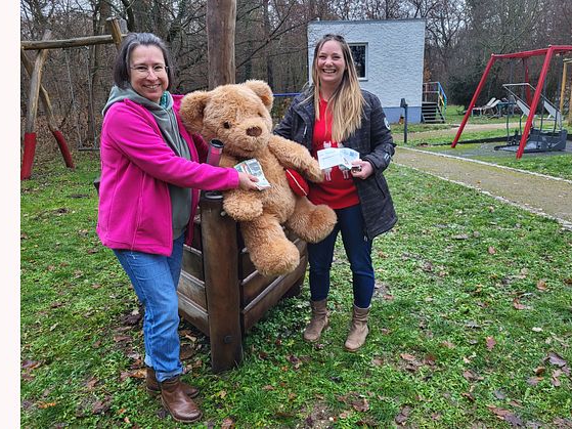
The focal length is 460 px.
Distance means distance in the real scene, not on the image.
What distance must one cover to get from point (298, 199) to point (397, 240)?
9.05ft

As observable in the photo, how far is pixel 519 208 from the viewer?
5.81 m

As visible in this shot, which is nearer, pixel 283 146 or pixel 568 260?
pixel 283 146

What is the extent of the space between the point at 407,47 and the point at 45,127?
14925 millimetres

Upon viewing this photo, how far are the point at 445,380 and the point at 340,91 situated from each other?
5.88 feet

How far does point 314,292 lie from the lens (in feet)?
10.0

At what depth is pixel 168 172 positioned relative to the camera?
2045 mm

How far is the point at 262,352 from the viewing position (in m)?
2.97

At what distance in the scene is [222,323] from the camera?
8.64ft

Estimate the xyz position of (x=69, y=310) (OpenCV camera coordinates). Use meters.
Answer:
(-1.74, 0.77, 3.81)

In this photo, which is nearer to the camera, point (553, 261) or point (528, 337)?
point (528, 337)

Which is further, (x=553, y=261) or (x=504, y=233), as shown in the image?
(x=504, y=233)

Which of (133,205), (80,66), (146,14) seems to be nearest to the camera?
(133,205)

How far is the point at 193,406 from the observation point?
2.44m

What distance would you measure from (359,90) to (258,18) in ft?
33.9

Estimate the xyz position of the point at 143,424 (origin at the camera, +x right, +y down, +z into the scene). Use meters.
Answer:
(-0.73, 1.09, 2.43)

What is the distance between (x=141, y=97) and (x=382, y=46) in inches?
797

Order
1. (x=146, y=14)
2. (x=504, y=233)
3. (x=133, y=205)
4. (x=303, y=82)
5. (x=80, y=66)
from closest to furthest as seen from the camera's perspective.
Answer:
1. (x=133, y=205)
2. (x=504, y=233)
3. (x=146, y=14)
4. (x=80, y=66)
5. (x=303, y=82)

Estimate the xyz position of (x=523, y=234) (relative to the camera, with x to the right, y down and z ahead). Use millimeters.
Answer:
(2653, 229, 4901)

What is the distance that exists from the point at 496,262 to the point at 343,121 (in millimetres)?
2621

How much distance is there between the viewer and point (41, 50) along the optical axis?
8.65m

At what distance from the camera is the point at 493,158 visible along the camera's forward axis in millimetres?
10149
